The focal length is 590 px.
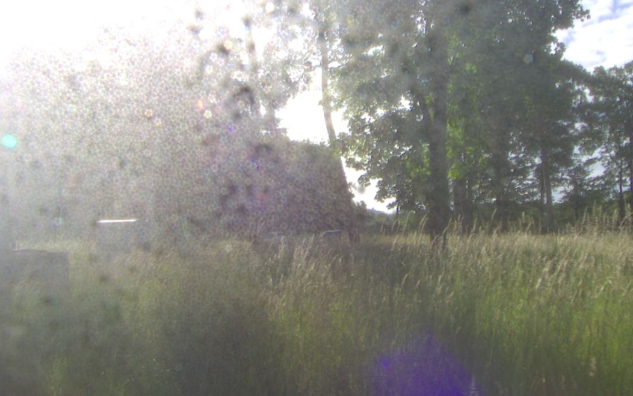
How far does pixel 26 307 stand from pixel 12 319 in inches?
14.8

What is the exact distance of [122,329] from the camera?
5.03 metres

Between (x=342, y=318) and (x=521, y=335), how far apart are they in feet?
4.42

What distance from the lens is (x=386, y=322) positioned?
4.80 m

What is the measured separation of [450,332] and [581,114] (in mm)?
44405

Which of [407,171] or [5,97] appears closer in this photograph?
[5,97]

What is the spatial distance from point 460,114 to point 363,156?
11.1 ft

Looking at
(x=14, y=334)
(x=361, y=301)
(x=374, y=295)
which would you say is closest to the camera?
(x=361, y=301)

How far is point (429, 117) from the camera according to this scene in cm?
1888

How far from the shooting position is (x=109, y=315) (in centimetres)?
555

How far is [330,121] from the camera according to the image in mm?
35084

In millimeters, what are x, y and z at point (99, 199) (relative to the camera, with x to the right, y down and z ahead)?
(-19092, 130, 52087)

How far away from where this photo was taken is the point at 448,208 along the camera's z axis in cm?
1844

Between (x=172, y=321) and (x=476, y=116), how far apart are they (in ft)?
52.5

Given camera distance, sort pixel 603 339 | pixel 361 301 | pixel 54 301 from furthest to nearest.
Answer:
1. pixel 54 301
2. pixel 361 301
3. pixel 603 339

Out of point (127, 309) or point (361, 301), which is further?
point (127, 309)

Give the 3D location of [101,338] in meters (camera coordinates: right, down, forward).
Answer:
(-1.98, 1.24, 5.35)

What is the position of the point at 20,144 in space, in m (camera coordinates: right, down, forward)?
(-4.71, -0.81, 9.44)

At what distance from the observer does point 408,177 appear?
2110 centimetres

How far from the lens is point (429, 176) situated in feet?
66.3

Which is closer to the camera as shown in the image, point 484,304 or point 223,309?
point 484,304

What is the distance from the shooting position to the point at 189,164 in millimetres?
23997

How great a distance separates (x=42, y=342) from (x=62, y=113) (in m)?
20.2
